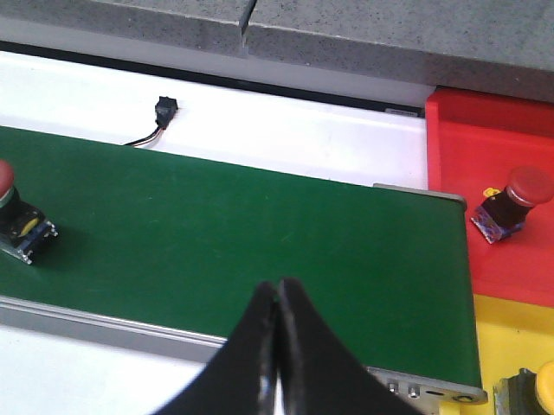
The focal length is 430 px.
Splitting the image down the middle, would the right piece hold less or more of the red button at pixel <531, 185> than the left piece?
a) less b) more

b

If the goal is to get the yellow button at pixel <545, 375> nearer the photo's vertical midline, should I tap its right or left side?
a) right b) left

a

